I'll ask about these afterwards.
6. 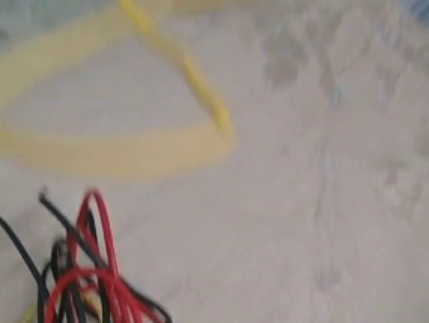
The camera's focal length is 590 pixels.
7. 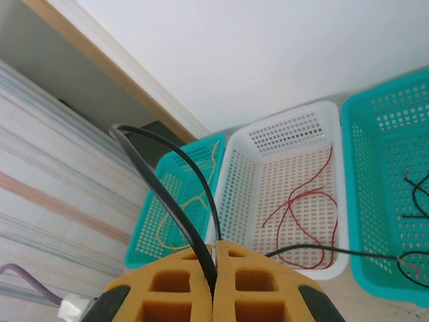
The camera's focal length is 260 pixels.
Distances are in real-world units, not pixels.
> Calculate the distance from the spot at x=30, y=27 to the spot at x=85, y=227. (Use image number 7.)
227.4 centimetres
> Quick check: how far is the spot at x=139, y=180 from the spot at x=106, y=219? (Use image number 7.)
I get 18.6 centimetres.
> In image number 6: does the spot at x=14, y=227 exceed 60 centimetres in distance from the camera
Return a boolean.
False
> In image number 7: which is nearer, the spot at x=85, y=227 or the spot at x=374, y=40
The spot at x=374, y=40.
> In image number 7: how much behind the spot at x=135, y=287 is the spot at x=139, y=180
It's 92.5 centimetres deeper.
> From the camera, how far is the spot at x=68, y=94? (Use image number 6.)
Depth: 35.3 centimetres.
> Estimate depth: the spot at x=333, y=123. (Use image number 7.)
I'd estimate 49.5 centimetres.
